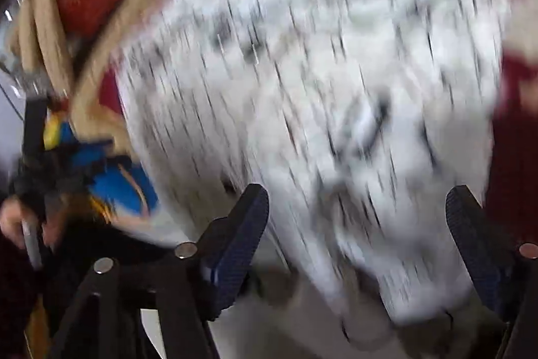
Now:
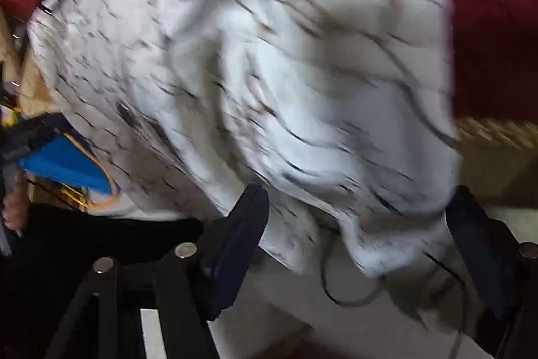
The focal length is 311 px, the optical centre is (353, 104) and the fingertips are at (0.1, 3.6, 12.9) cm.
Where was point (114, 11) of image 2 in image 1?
[229, 105]
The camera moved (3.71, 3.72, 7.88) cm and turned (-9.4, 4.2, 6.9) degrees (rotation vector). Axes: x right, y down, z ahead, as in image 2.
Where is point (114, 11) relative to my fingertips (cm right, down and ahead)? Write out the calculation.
Same point in image 1: (229, 105)
Lens distortion: too large to triangulate
Depth ≈ 15.4 cm
Right of the camera ≈ -15.9 cm
Down from the camera ≈ -6.2 cm
From the fingertips = (right, down, depth) - fingertips = (-15.9, -6.2, 15.4) - (0.1, 3.6, 12.9) = (-16.0, -9.8, 2.5) cm
Would the fingertips close on that exact spot? no
